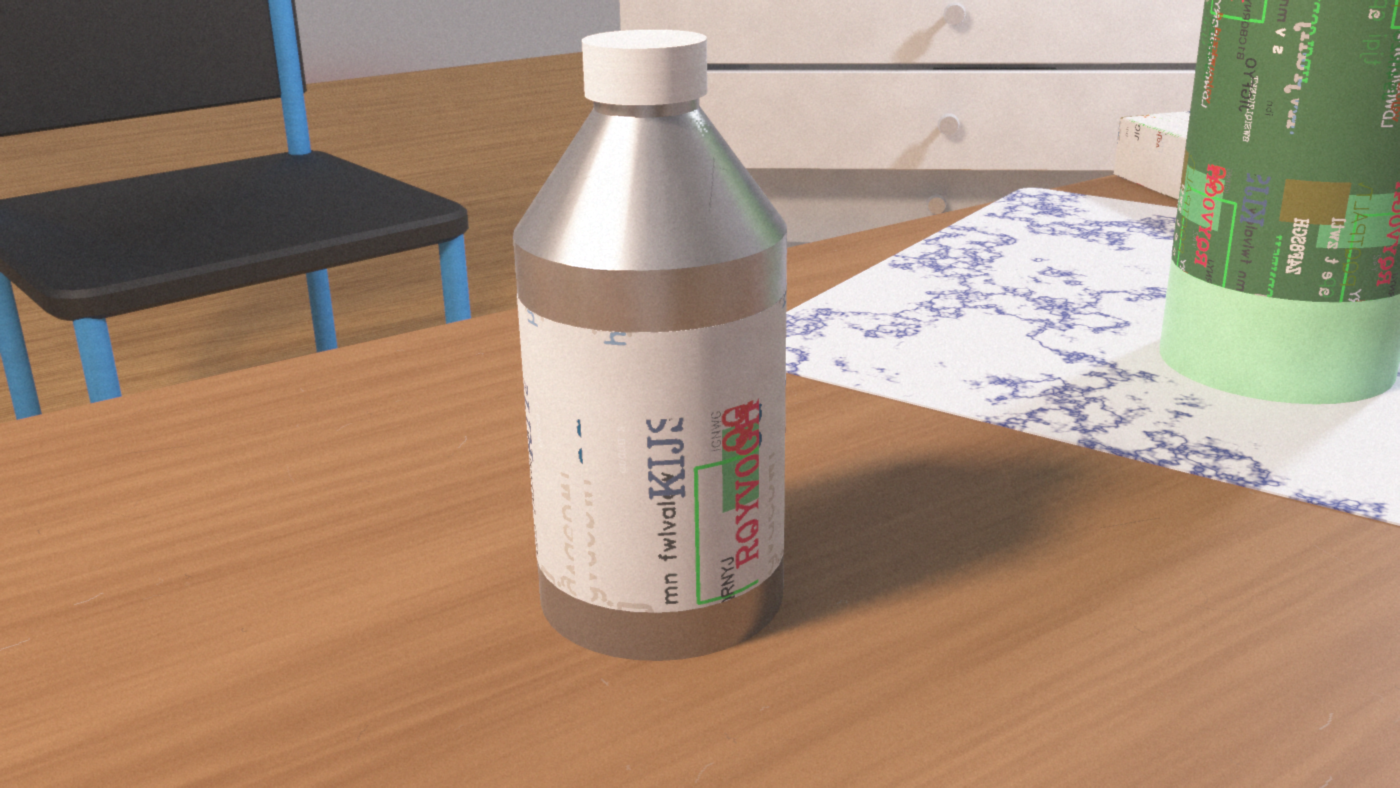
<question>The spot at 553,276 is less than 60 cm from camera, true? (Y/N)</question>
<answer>Y.</answer>
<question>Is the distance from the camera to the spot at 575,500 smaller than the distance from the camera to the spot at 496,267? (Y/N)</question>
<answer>Y.</answer>
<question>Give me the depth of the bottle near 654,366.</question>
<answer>The camera is 31.4 cm from the bottle near 654,366.</answer>
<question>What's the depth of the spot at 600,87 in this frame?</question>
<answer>About 31.1 cm.</answer>
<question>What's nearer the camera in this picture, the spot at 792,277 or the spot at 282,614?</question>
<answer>It's the spot at 282,614.</answer>
